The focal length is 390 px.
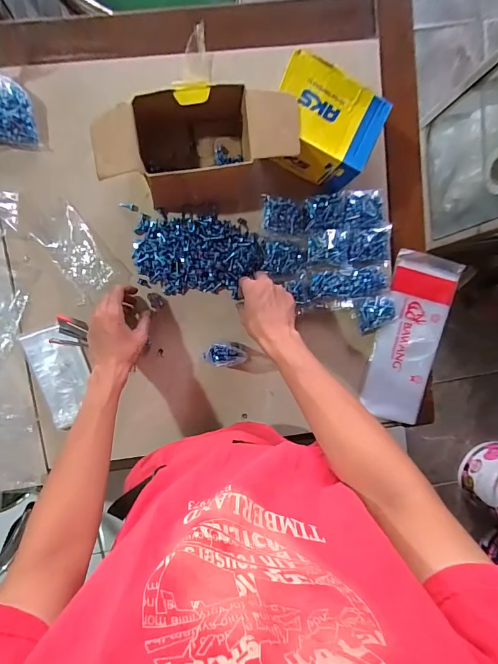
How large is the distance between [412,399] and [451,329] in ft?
3.32

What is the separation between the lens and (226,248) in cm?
59.9

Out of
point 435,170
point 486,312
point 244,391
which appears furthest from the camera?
point 486,312

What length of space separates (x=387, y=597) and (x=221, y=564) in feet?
0.37

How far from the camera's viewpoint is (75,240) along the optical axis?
0.58 m

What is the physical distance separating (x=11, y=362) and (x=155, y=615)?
1.647 ft

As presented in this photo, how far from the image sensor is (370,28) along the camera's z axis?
0.66 metres

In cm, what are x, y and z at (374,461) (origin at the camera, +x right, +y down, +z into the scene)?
(12.3, 13.0, 37.9)

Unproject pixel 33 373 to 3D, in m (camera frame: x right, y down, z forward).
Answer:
(-0.338, 0.066, 0.582)

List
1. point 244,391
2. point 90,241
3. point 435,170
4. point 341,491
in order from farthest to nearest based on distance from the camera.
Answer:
point 435,170
point 244,391
point 90,241
point 341,491

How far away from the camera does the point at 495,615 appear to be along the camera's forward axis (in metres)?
0.23

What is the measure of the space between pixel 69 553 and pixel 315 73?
0.62 meters

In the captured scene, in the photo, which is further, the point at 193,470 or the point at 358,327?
the point at 358,327

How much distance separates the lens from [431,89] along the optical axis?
1463mm

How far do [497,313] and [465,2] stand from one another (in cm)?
103.0

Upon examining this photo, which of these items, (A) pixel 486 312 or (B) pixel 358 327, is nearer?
(B) pixel 358 327

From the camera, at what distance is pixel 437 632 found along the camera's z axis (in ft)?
0.69

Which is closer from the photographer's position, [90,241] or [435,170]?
[90,241]

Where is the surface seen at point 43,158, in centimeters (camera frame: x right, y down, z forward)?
(-30.2, -25.1, 57.9)

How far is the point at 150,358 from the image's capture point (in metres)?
0.61

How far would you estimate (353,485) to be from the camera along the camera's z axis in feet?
1.25

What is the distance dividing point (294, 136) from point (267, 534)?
47.8 centimetres

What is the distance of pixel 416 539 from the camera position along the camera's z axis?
0.994ft
